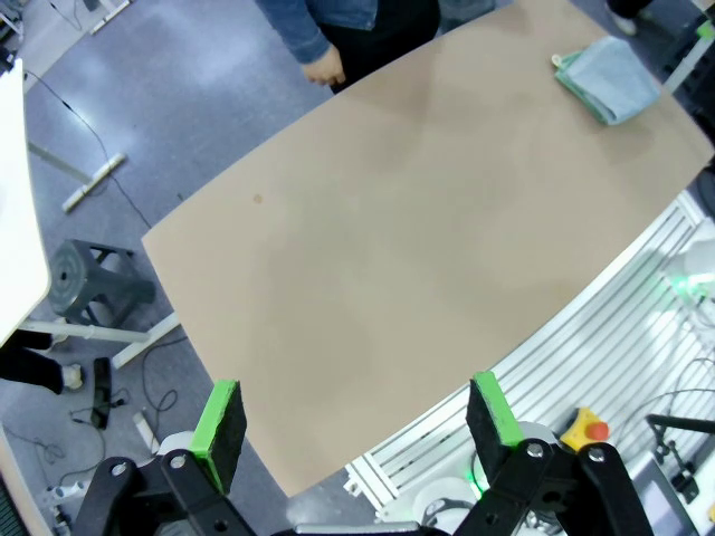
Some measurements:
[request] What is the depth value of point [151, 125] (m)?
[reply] 1.940m
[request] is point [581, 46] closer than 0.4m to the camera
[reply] no
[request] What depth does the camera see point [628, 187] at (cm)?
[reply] 66.8cm
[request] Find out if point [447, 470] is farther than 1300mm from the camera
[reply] no
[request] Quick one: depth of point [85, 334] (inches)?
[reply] 49.0in
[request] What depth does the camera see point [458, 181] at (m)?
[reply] 0.714m
